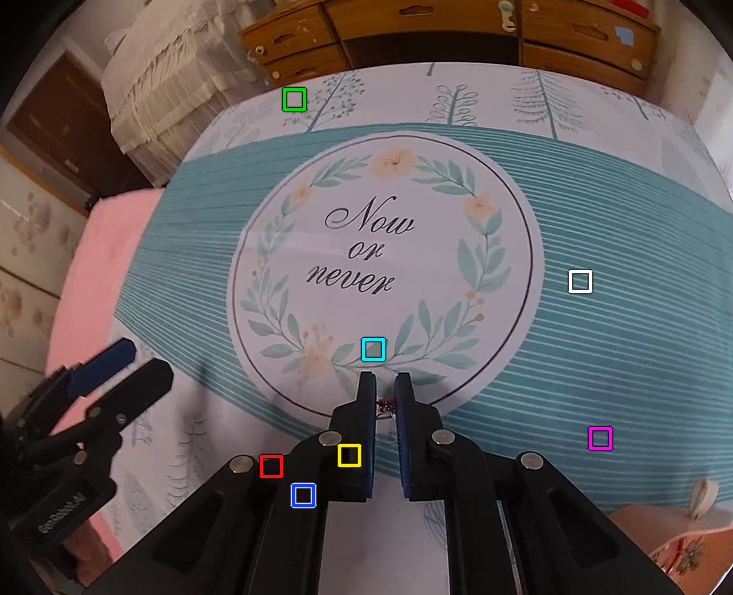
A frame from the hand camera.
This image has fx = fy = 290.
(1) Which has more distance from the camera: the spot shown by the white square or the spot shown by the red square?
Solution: the spot shown by the white square
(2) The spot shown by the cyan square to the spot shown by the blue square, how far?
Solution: 3.6 inches
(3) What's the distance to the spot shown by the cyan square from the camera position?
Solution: 5.7 inches
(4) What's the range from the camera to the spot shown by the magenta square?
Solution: 3.6 inches
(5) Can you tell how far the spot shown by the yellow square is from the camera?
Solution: 2.9 inches
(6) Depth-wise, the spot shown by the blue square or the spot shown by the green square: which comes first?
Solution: the spot shown by the blue square
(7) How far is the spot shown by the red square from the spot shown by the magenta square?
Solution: 5.6 inches
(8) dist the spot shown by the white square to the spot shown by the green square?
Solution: 13.4 inches
